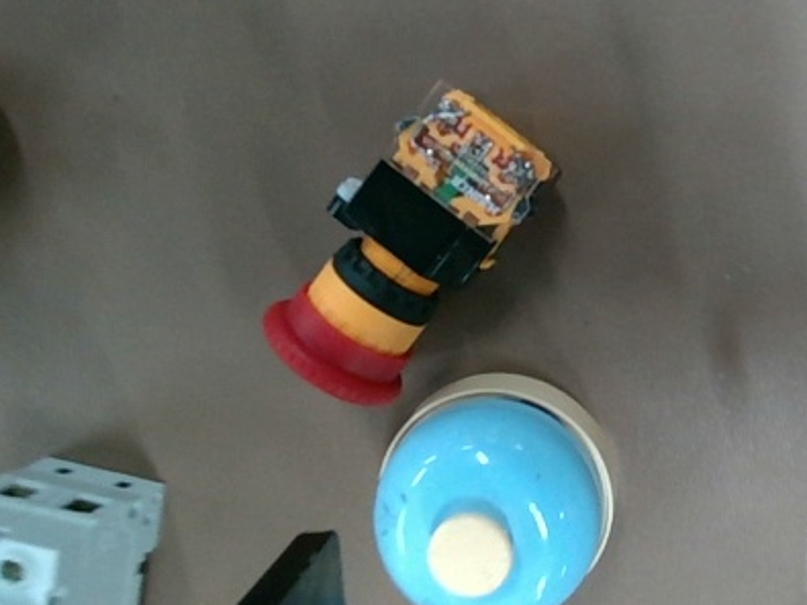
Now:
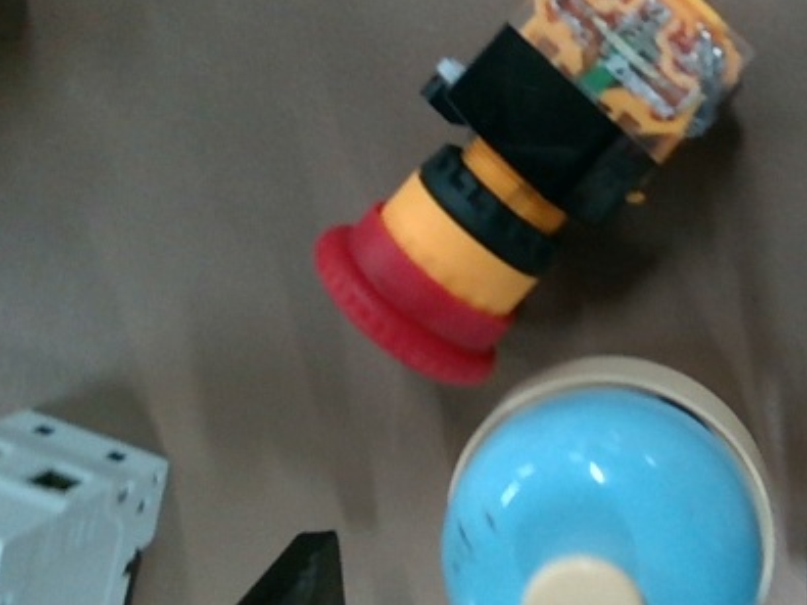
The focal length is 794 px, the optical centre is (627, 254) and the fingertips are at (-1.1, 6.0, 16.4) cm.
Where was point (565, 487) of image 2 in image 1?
[457, 469]
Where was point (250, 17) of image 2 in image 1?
[196, 149]
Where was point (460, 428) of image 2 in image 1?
[384, 436]
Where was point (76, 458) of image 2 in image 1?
[95, 489]
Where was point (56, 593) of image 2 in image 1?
[92, 588]
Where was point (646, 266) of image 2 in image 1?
[508, 308]
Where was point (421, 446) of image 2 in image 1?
[355, 452]
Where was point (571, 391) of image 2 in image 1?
[457, 402]
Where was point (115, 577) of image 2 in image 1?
[131, 575]
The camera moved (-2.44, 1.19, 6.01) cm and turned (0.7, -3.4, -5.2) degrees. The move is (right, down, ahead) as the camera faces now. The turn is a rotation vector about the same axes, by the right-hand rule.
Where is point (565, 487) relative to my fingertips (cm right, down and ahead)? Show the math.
Match in image 1: (457, 469)
Lens distortion: small
Without the rotation = (457, 469) rotated by (-0.7, 3.4, 5.2) degrees = (486, 463)
Parallax in x = 486 - 565 = -79 px
Pixels from centre = 486 - 627 = -141 px
Depth = (focal length · move right - pixels from centre · move ahead) / parallax = (794 · (-2.44) - (-141) · 6.01) / (-79) = (-1937.36 - (-847.41)) / (-79) = -1089.95 / (-79) = 13.8 cm
Right of the camera = (x - centre x) · depth / focal length = (565 - 627) · 13.8 / 794 = -1.1 cm
Down from the camera = (y - centre y) · depth / focal length = (487 - 254) · 13.8 / 794 = 4.0 cm
From the fingertips = (right, down, depth) - fingertips = (-1.1, 4.0, 13.8) - (-1.1, 6.0, 16.4) = (0.0, -2.0, -2.6) cm
Would the fingertips close on that exact spot? no
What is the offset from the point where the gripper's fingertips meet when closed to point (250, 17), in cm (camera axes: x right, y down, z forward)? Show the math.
Match in image 1: (196, 149)
Lens distortion: small
Without the rotation = (196, 149) rotated by (-0.7, 3.4, 5.2) degrees = (266, 126)
Parallax in y = 126 - 17 = 109 px
Pixels from centre = 126 - 254 = -128 px
Depth = (focal length · move down - pixels from centre · move ahead) / parallax = (794 · 1.19 - (-128) · 6.01) / 109 = (944.86 - (-769.28)) / 109 = 1714.14 / 109 = 15.7 cm
Right of the camera = (x - centre x) · depth / focal length = (250 - 627) · 15.7 / 794 = -7.5 cm
Down from the camera = (y - centre y) · depth / focal length = (17 - 254) · 15.7 / 794 = -4.7 cm
From the fingertips = (right, down, depth) - fingertips = (-7.5, -4.7, 15.7) - (-1.1, 6.0, 16.4) = (-6.4, -10.7, -0.7) cm
Would the fingertips close on that exact spot? no
